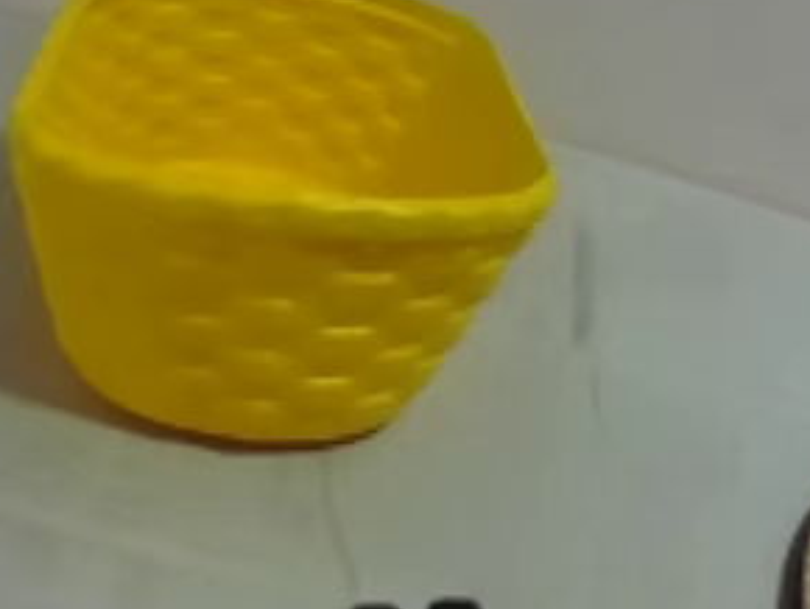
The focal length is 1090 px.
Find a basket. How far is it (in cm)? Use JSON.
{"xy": [305, 141], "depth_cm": 53.9}
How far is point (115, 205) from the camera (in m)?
0.318
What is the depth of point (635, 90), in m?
0.645
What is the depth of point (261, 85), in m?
0.515
